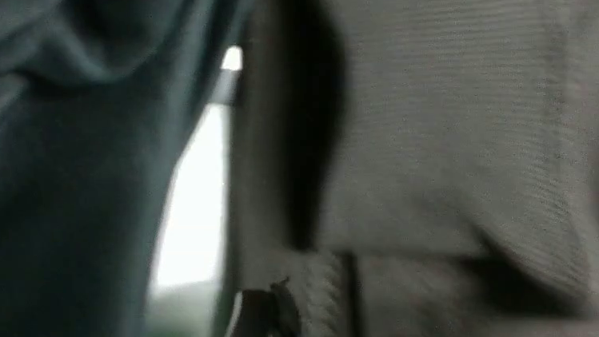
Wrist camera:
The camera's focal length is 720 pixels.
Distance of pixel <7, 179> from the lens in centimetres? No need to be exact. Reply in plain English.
Measured from the camera, pixel <7, 179> is 11 cm away.
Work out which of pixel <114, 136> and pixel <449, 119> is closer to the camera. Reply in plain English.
For pixel <114, 136> versus pixel <449, 119>, closer to the camera is pixel <114, 136>.
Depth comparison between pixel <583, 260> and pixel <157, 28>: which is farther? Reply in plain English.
Given pixel <583, 260> and pixel <157, 28>, the farther one from the lens is pixel <583, 260>.
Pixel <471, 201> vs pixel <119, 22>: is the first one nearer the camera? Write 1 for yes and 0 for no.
0
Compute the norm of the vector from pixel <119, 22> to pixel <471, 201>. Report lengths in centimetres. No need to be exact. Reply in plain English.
A string stretched from pixel <119, 22> to pixel <471, 201> would measure 8 cm.
